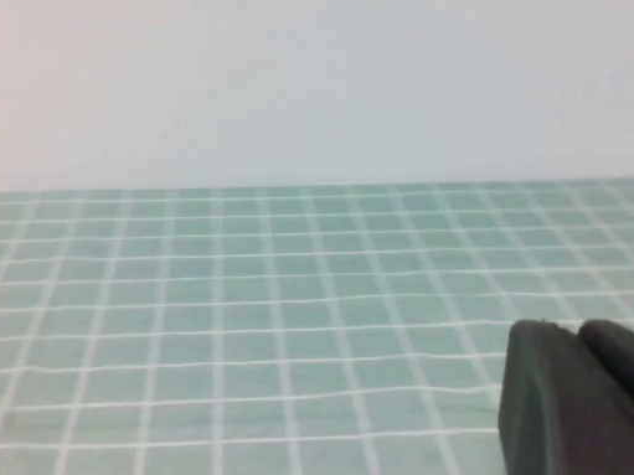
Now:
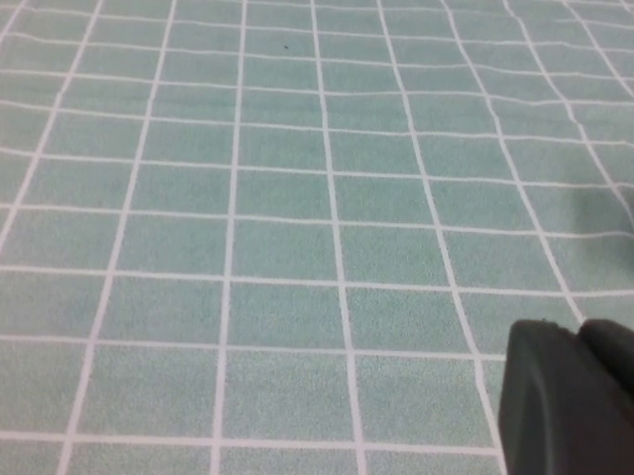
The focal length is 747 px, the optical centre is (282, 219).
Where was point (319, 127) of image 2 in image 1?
[288, 436]
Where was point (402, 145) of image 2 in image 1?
[359, 448]
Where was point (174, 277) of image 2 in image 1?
out of view
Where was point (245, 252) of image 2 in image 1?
out of view
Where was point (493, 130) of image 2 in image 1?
[434, 423]
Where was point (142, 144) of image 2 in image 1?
out of view
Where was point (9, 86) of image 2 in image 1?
[25, 425]
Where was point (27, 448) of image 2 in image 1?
out of view
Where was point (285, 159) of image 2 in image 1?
out of view
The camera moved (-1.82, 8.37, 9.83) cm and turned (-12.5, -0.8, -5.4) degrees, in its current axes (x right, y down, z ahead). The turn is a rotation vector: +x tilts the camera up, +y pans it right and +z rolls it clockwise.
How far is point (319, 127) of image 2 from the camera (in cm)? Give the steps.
Match in image 1: (288, 436)
Lens distortion: small
Without the rotation = (288, 436) rotated by (12.5, 0.8, 5.4) degrees = (286, 268)
Shift in y = 268 - 127 = 141 px
Pixels from centre = 268 - 219 = 49 px
Depth = (focal length * move down - pixels from centre * move ahead) / shift = (747 * 8.37 - 49 * 9.83) / 141 = (6252.39 - 481.67) / 141 = 5770.72 / 141 = 40.9 cm
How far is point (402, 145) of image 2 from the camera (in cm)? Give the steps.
Match in image 1: (359, 448)
Lens distortion: small
Without the rotation = (359, 448) rotated by (12.5, 0.8, 5.4) degrees = (353, 285)
Shift in y = 285 - 145 = 140 px
Pixels from centre = 285 - 219 = 66 px
Depth = (focal length * move down - pixels from centre * move ahead) / shift = (747 * 8.37 - 66 * 9.83) / 140 = (6252.39 - 648.78) / 140 = 5603.61 / 140 = 40.0 cm
